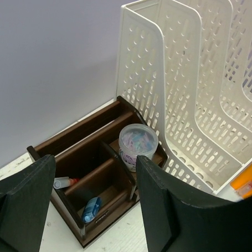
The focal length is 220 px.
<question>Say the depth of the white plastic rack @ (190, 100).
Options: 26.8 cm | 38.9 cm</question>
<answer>38.9 cm</answer>
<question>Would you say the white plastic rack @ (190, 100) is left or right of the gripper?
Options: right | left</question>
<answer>right</answer>
